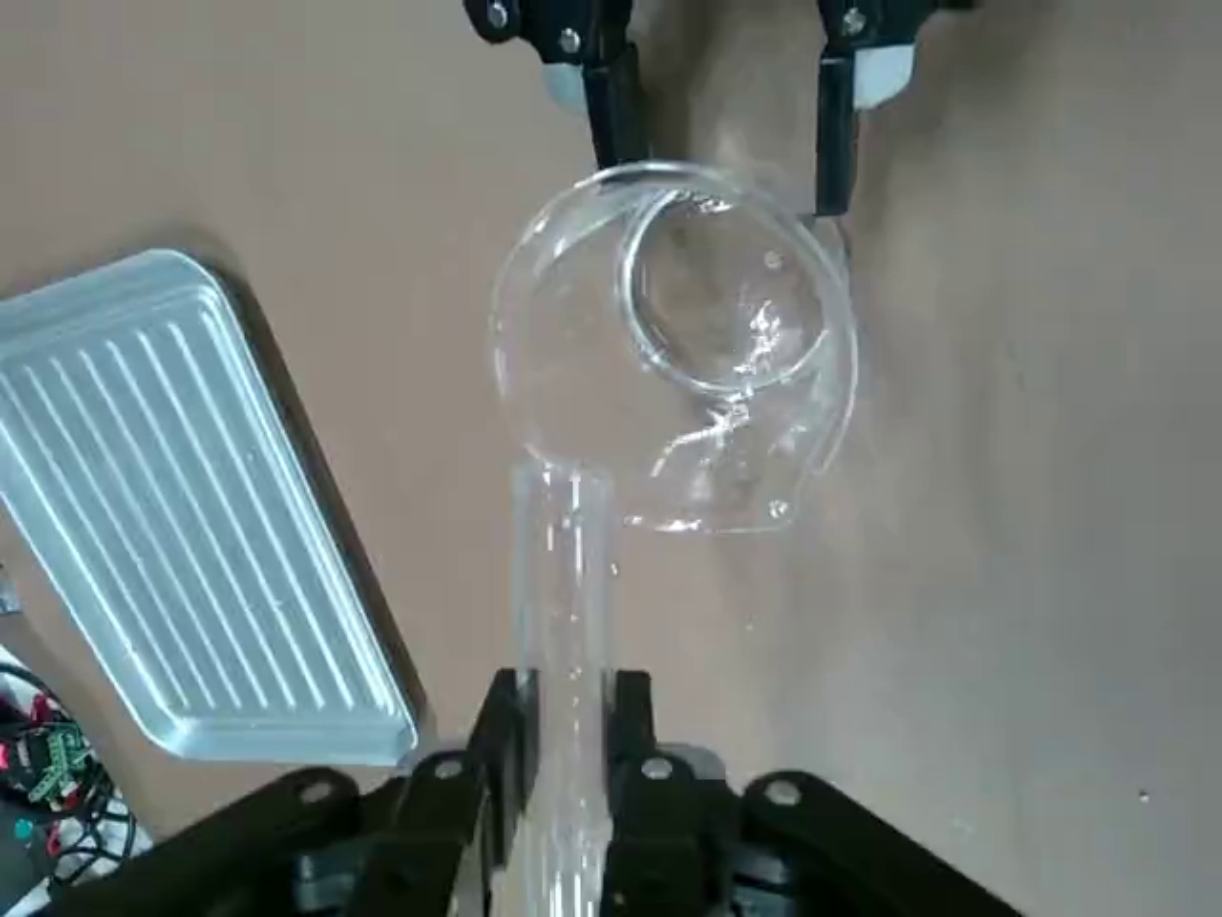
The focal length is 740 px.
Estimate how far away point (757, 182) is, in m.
0.220
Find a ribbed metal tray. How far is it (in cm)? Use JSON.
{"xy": [159, 495], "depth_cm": 34.9}
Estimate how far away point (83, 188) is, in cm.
29.4
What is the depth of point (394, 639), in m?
0.348
